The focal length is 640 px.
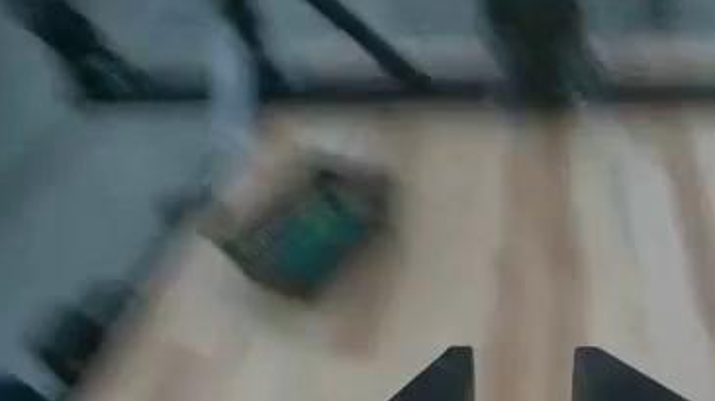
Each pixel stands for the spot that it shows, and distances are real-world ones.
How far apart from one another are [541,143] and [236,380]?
42.0 centimetres

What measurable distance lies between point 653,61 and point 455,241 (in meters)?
0.415

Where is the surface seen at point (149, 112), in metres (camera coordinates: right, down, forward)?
(-0.265, -0.112, 0.902)

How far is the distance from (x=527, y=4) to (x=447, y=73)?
0.158 meters

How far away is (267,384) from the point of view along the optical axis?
0.509 meters

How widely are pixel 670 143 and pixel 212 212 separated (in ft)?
1.666

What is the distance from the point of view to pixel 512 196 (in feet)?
2.123

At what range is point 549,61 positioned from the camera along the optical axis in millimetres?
746

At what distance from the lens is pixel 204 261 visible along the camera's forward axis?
0.641 meters

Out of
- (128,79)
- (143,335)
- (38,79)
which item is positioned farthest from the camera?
(38,79)

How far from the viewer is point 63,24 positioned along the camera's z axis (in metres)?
0.885

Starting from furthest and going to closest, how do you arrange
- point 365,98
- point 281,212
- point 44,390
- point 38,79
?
point 38,79, point 365,98, point 281,212, point 44,390

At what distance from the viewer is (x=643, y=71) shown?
782 millimetres

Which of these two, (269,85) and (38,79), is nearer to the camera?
(269,85)

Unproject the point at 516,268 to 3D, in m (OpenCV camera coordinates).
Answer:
(0.145, 0.062, 0.563)

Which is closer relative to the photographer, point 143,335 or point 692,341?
point 692,341

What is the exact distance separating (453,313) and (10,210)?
6.554 feet

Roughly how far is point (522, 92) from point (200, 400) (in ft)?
1.667

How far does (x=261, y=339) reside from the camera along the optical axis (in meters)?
0.549

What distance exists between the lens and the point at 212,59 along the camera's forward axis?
82.2cm

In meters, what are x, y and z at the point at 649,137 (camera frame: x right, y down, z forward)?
(0.335, -0.074, 0.693)

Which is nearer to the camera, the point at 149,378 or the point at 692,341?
the point at 692,341

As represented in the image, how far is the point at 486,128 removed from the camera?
2.482 feet
